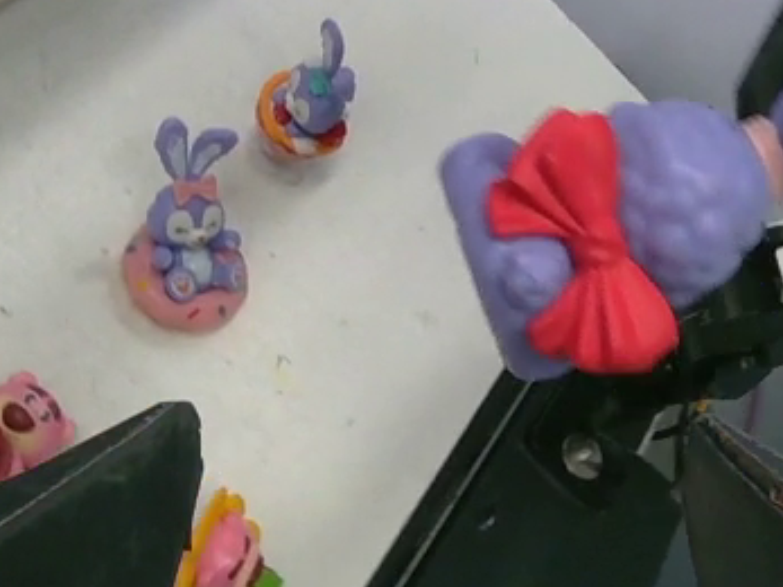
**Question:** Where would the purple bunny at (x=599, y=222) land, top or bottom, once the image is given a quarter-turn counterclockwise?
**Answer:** top

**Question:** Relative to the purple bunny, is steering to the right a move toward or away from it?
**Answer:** toward

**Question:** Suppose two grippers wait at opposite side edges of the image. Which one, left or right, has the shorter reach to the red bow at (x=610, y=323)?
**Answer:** right

